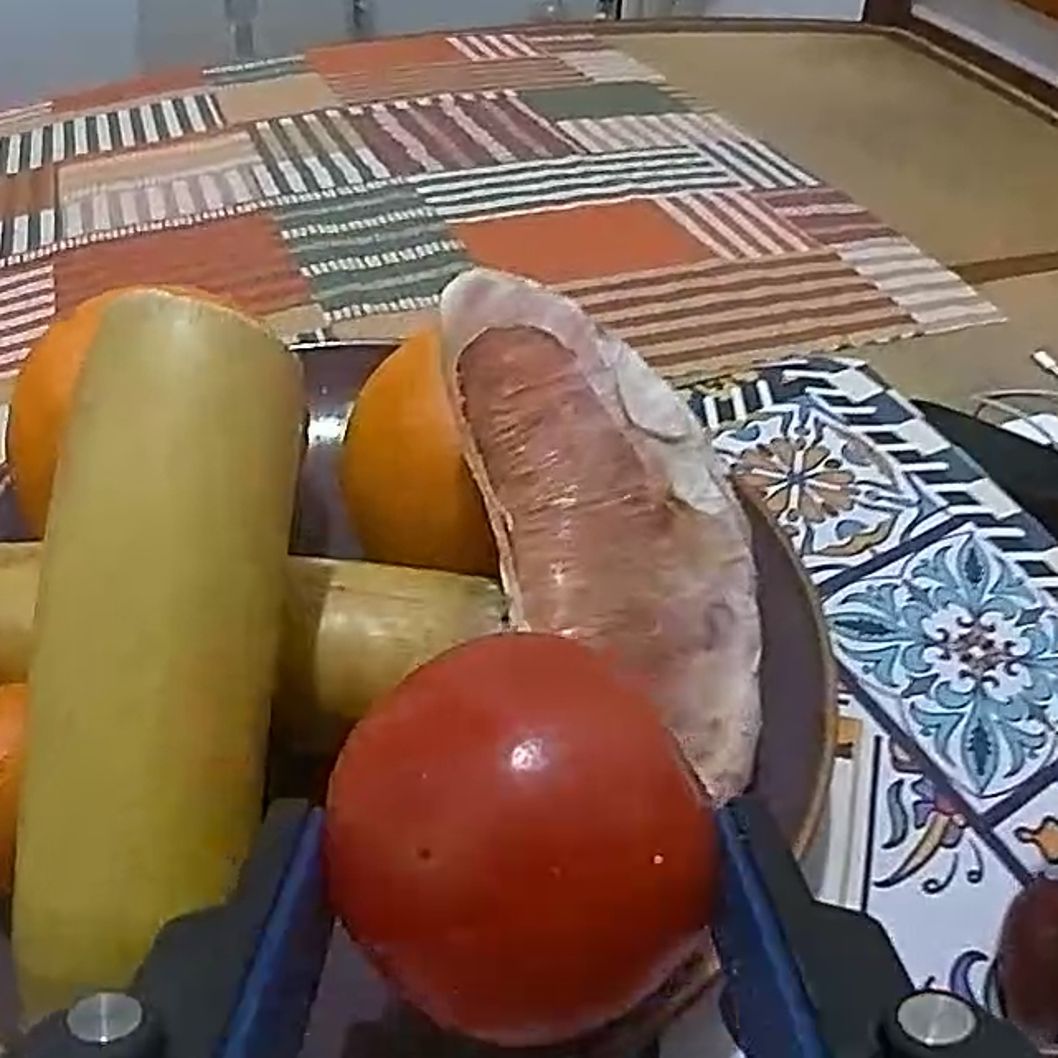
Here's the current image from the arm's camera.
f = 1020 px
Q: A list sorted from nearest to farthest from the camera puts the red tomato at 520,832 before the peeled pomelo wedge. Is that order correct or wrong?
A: correct
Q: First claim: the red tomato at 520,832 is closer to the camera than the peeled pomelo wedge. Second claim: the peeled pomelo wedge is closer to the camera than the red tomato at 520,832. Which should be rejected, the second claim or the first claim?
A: the second claim
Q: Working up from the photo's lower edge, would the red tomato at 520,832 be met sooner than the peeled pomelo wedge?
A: yes
